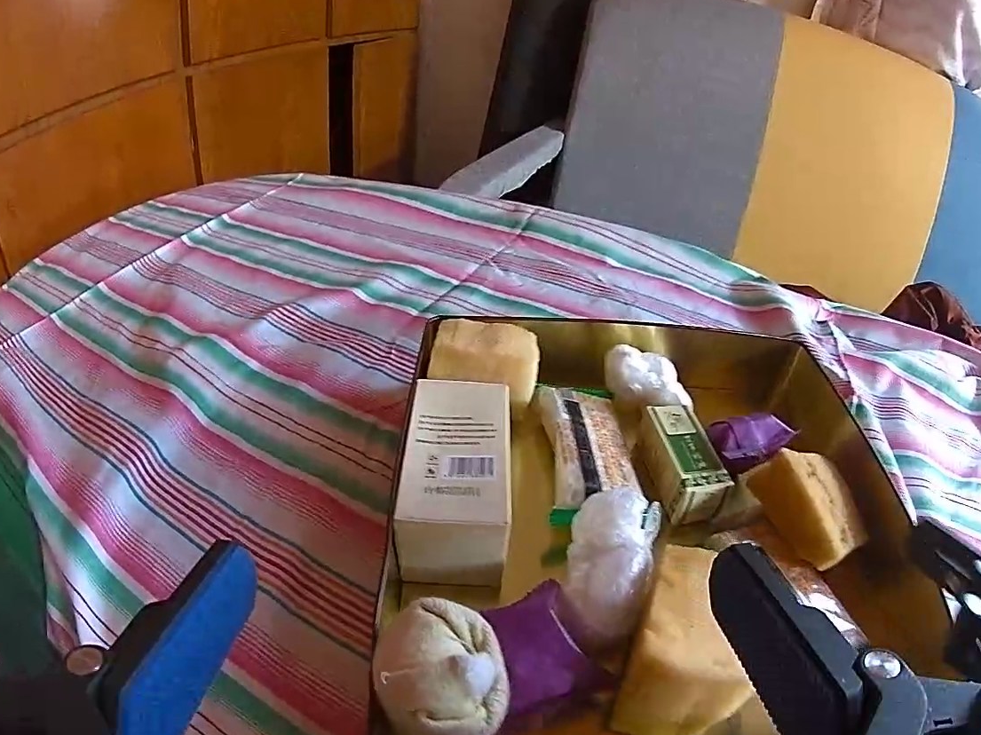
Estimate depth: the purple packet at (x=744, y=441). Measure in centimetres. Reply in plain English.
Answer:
The z-distance from the camera to the purple packet at (x=744, y=441) is 29.2 centimetres.
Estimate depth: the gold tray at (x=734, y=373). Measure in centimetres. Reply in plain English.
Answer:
The z-distance from the camera to the gold tray at (x=734, y=373) is 37.5 centimetres.
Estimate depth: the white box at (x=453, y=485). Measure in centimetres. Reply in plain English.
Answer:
The z-distance from the camera to the white box at (x=453, y=485) is 24.1 centimetres.
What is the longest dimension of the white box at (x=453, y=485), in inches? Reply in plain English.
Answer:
Taking its longest dimension, the white box at (x=453, y=485) measures about 4.1 inches.
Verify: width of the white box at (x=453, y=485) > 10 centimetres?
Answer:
no
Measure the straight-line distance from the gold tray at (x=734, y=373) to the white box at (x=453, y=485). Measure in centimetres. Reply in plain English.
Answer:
Going straight from the gold tray at (x=734, y=373) to the white box at (x=453, y=485) covers 24.6 centimetres.
